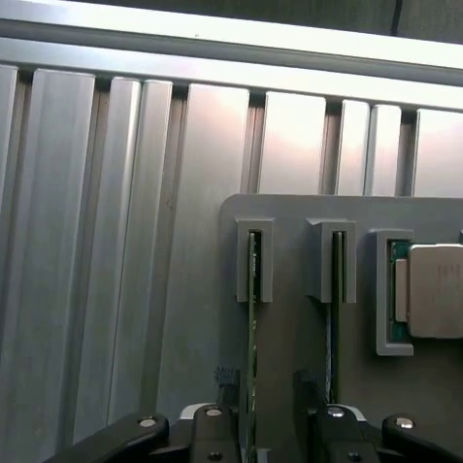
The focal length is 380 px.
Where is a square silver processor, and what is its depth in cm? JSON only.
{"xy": [448, 281], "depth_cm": 17.5}
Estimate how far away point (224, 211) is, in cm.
18.9
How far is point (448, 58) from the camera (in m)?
0.201
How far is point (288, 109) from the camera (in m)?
0.197
